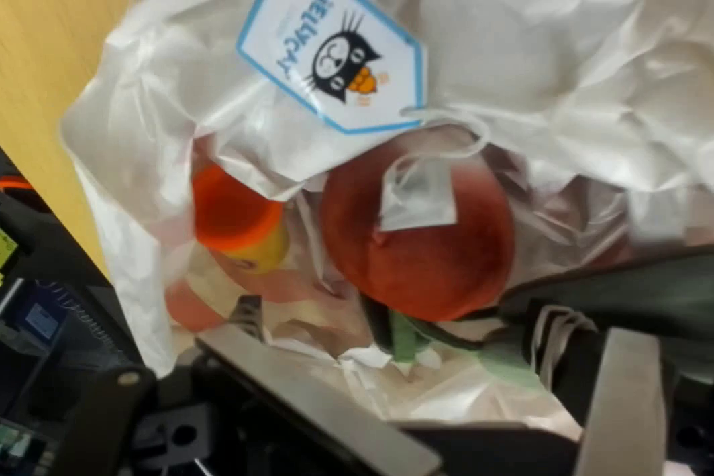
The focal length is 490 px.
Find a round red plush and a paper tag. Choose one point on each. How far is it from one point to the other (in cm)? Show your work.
Round red plush: pixel (433, 270), depth ≈ 16.1 cm
Paper tag: pixel (329, 48), depth ≈ 11.9 cm
Gap in the image plane ≈ 6.7 cm
Depth gap = 16.1 - 11.9 = 4.2 cm
Total distance = sqrt(gap in the image plane^2 + depth gap^2) = sqrt(6.7^2 + 4.2^2) = 7.9 cm
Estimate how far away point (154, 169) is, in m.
0.182
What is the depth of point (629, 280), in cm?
14.2
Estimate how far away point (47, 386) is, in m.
3.257
